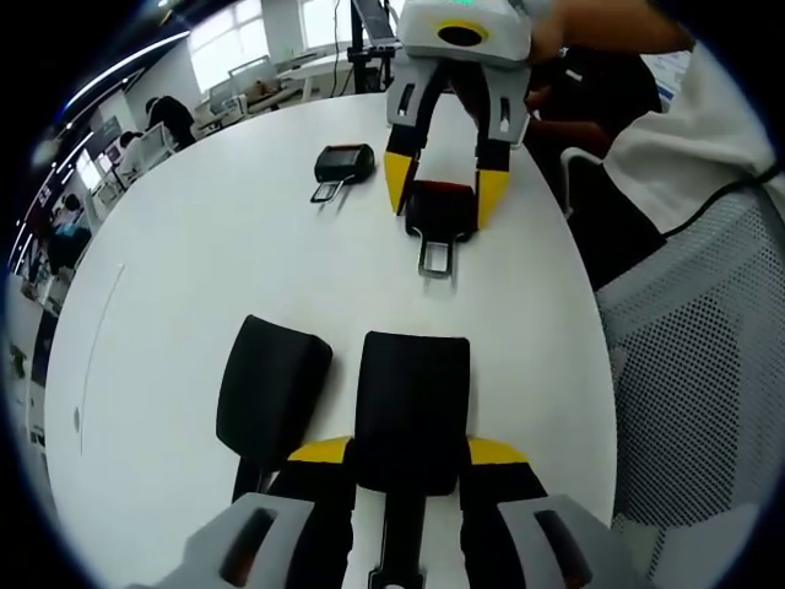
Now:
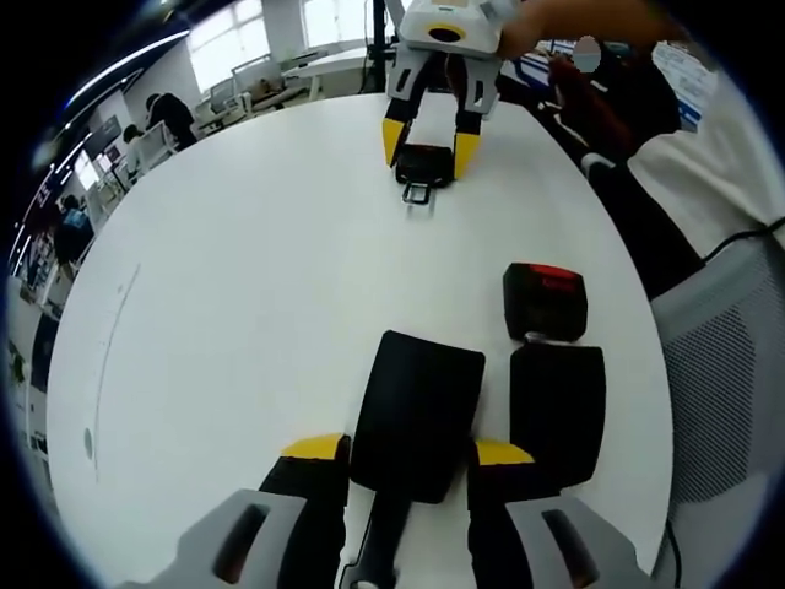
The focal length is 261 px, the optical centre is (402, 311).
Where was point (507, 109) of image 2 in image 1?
hidden
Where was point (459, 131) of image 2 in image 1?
moved
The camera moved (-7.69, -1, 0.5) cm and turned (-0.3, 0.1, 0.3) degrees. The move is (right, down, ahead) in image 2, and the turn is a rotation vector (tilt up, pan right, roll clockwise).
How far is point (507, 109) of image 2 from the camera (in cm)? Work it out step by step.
In image 1: hidden, so can't triangulate
Depth by eye ≈ 35.7 cm
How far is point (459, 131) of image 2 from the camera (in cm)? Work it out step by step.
In image 1: it moved, so can't triangulate
Depth by eye ≈ 18.7 cm
